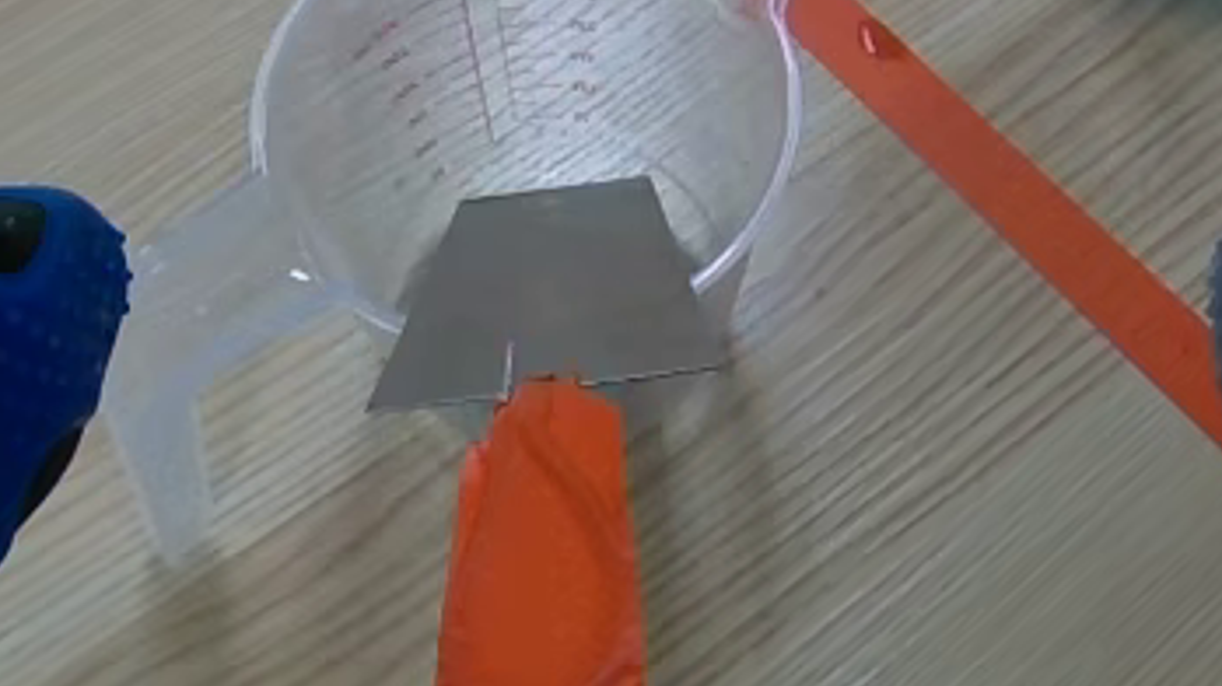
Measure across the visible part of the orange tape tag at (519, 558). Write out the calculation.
Actual size ≈ 1.8 cm
Edge pixels: (449, 558), (635, 558)
Size in pixels = 635 − 449 = 186 px
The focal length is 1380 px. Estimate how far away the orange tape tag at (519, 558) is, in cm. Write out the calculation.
Distance = focal length × actual size / size in pixels = 1380 × 1.8 / 186 = 13.4 cm
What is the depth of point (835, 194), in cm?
32.2
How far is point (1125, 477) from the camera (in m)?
0.28
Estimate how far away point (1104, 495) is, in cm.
28.3
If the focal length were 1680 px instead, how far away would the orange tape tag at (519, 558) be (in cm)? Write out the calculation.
Distance = focal length × actual size / size in pixels = 1680 × 1.8 / 186 = 16.3 cm
